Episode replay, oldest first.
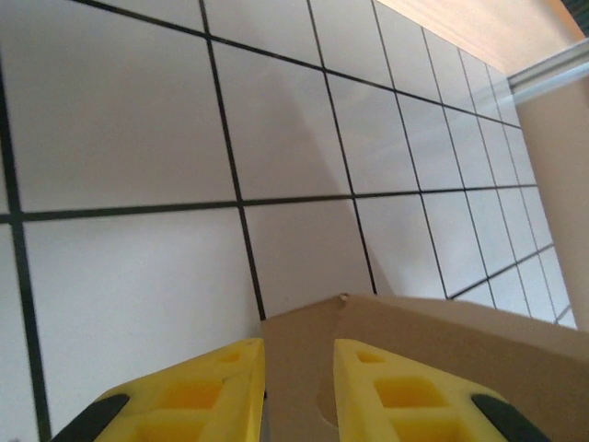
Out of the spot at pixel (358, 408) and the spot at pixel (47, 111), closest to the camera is the spot at pixel (358, 408).
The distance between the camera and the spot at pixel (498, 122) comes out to 537mm.
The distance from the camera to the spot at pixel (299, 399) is 170mm.
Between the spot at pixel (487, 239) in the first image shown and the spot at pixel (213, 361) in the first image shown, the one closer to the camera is the spot at pixel (213, 361) in the first image shown.
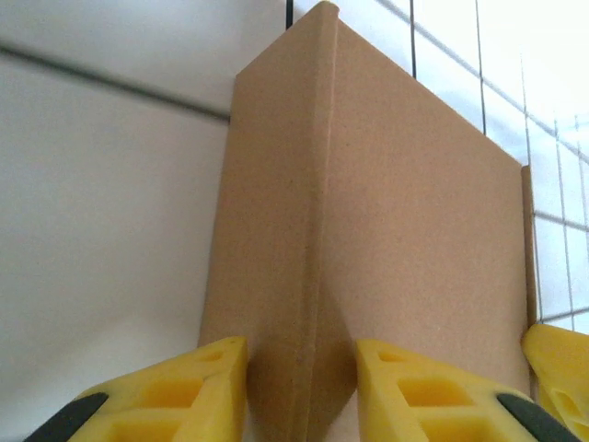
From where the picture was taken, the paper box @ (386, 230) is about 112mm away.
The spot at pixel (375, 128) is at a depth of 112mm.
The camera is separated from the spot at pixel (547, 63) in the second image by 420mm.
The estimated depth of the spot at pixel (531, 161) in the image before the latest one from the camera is 637mm.
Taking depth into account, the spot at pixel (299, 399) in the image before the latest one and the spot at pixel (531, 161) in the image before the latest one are 656mm apart.
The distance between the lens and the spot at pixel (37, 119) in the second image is 98mm.
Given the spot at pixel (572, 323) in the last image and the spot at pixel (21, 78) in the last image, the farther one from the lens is the spot at pixel (572, 323) in the last image.
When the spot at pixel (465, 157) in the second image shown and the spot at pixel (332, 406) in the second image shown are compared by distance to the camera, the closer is the spot at pixel (332, 406) in the second image shown.
